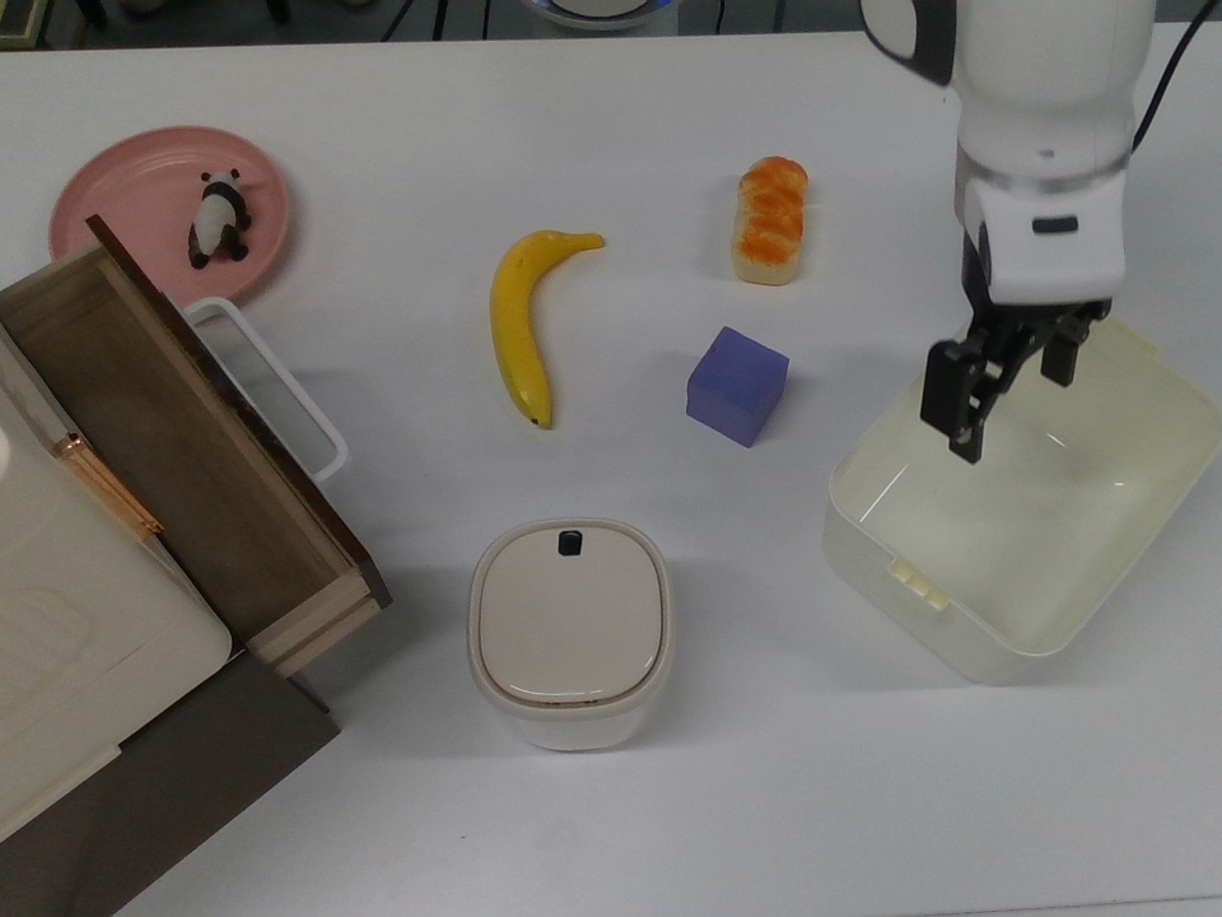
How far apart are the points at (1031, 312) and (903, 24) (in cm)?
17.2
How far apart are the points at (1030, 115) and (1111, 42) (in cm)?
4.7
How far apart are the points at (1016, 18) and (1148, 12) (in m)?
0.062
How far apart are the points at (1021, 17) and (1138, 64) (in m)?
0.067
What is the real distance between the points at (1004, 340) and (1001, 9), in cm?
20.7
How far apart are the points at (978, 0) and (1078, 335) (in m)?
0.266
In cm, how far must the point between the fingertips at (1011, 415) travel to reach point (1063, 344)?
5.7
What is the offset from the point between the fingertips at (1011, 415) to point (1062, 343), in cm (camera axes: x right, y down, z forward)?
3.0, -4.7, -1.2
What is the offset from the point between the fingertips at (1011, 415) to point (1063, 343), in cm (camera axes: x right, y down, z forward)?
3.1, -4.7, -1.2
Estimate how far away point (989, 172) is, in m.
0.575
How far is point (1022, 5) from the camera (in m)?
0.504
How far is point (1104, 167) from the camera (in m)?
0.563
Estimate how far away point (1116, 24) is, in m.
0.505
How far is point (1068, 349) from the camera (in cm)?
73.8
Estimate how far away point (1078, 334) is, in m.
0.724
